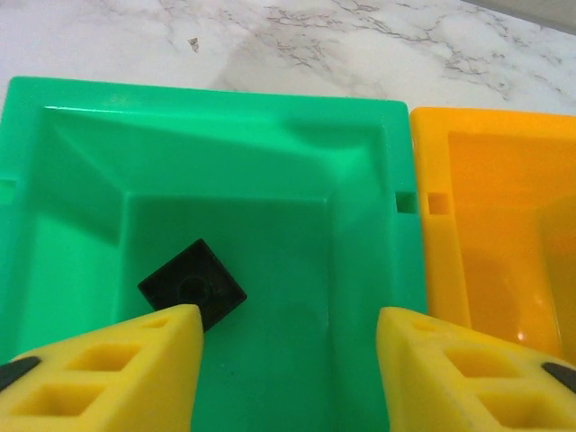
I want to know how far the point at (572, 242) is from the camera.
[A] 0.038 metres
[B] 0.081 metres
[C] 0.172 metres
[C] 0.172 metres
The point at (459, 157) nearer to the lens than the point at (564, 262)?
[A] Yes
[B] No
[A] Yes
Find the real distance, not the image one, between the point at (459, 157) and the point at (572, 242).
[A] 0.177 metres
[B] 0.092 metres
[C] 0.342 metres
[B] 0.092 metres
